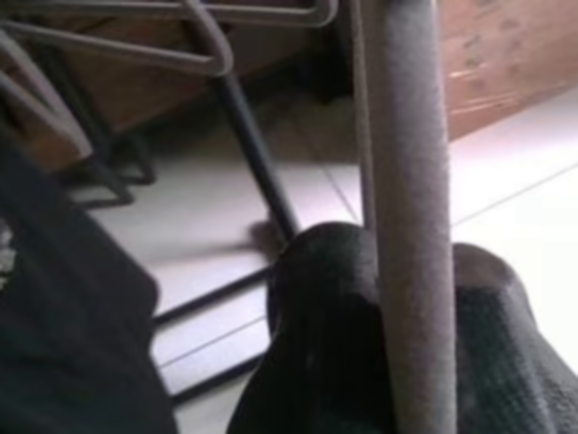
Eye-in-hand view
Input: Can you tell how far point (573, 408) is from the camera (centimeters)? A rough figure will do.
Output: 6
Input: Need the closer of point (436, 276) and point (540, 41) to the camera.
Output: point (436, 276)
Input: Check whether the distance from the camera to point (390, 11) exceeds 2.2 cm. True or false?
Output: true
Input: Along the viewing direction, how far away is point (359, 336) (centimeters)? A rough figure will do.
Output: 7
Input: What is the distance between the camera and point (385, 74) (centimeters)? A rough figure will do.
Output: 6
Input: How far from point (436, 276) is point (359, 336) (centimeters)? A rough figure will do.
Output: 1
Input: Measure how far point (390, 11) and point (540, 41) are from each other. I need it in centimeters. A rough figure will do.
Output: 107
